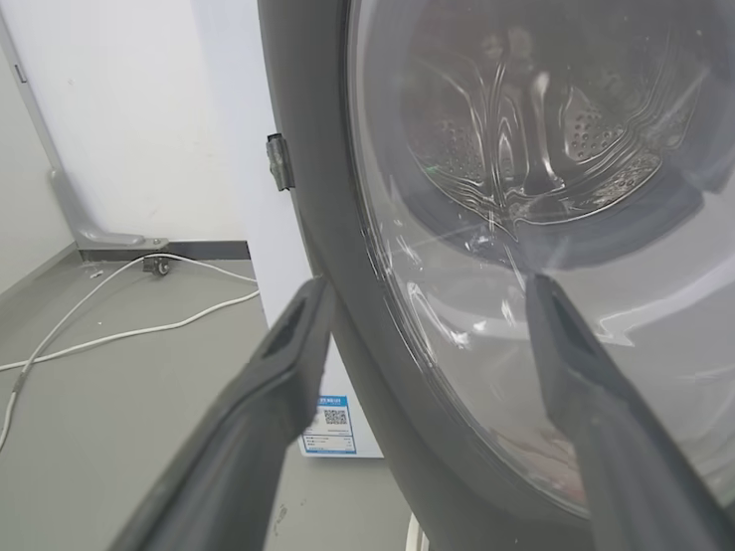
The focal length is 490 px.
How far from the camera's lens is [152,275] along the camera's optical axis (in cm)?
124.2

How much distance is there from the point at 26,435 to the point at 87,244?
54.7cm

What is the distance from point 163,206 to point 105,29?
1.263 feet

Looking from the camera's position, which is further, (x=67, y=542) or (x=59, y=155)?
(x=59, y=155)

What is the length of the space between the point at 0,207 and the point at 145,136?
0.312 metres

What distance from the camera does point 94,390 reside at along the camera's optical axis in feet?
3.007

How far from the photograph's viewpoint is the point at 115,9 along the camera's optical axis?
39.04 inches

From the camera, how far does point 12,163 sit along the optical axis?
1098 millimetres

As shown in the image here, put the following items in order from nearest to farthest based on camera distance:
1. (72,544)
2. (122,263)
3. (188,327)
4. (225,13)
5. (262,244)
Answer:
(225,13) < (262,244) < (72,544) < (188,327) < (122,263)

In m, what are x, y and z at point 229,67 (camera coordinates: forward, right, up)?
(0.415, -0.113, 0.172)

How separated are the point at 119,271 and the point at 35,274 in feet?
0.560

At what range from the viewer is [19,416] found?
884mm

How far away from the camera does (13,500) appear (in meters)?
0.737

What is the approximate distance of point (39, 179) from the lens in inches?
45.96

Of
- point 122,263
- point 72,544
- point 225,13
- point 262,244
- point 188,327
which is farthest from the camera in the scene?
point 122,263

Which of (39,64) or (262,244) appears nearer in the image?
(262,244)

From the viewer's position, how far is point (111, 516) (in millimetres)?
684

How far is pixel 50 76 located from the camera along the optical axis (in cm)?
109.7

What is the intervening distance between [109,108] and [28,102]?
0.587ft

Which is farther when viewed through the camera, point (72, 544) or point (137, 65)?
point (137, 65)

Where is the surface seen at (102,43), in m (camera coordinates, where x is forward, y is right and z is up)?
(1.034, -0.530, 0.469)

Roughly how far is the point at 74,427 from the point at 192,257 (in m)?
0.520

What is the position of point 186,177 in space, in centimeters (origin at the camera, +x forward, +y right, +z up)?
(116.4, -40.6, 22.3)
